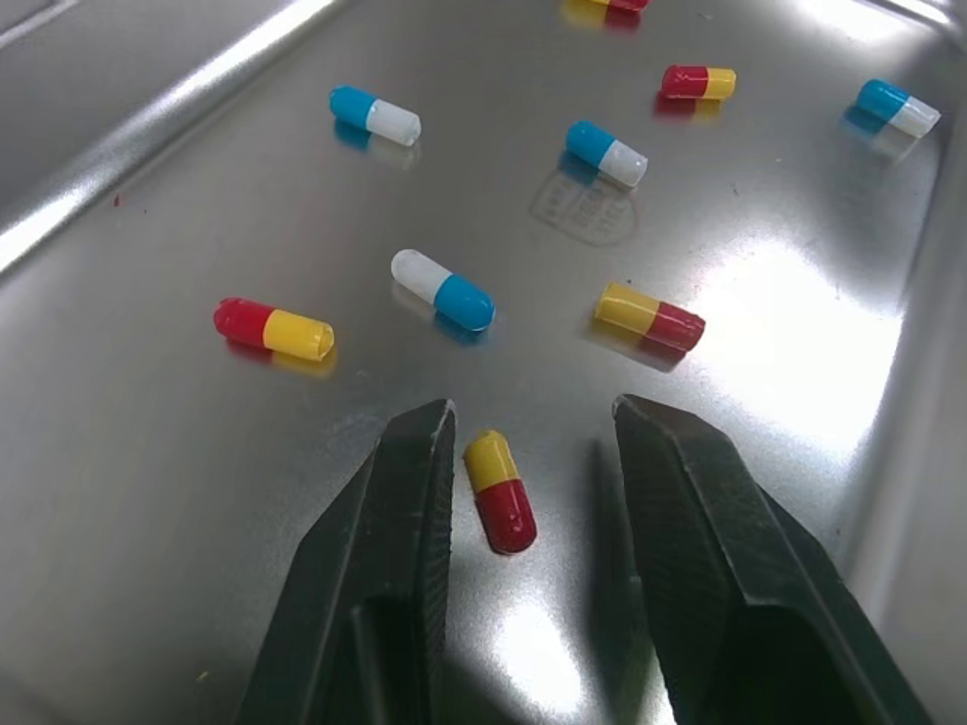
<question>How long would the red-yellow capsule at (502, 502) be if I held it up to a ruler?</question>
<answer>2.0 cm</answer>
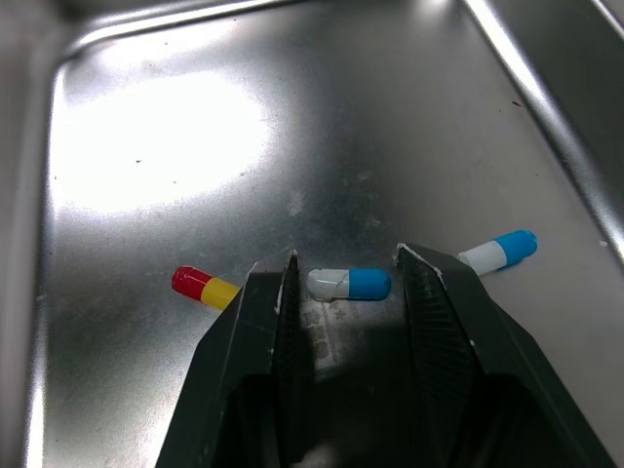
<question>How long would the blue-white capsule at (356, 283) be if I held it up to a ruler?
a. 3.6 cm b. 10.2 cm c. 2.2 cm d. 6.1 cm</question>
<answer>c.</answer>
